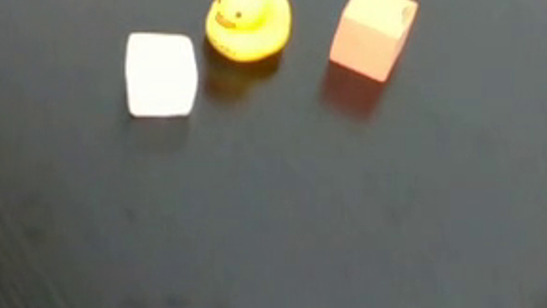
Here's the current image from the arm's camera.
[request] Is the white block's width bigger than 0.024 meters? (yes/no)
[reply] Yes.
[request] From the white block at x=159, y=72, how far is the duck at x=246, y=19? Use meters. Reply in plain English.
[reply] It's about 0.058 meters.
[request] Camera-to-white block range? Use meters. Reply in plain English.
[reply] 0.588 meters or so.
